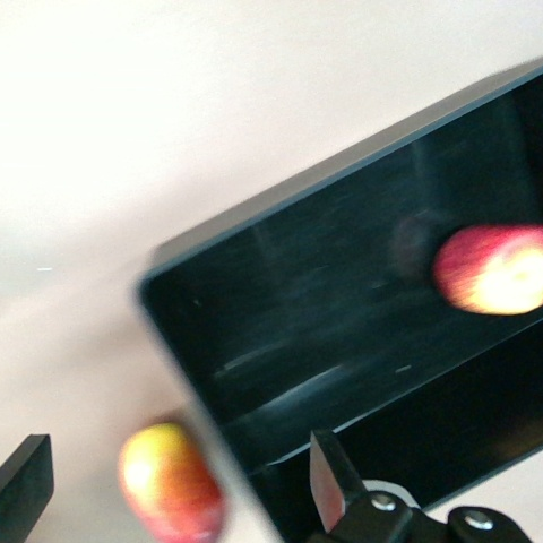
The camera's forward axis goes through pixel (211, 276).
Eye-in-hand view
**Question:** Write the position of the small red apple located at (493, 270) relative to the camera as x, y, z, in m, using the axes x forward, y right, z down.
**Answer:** (0.301, 0.195, -0.004)

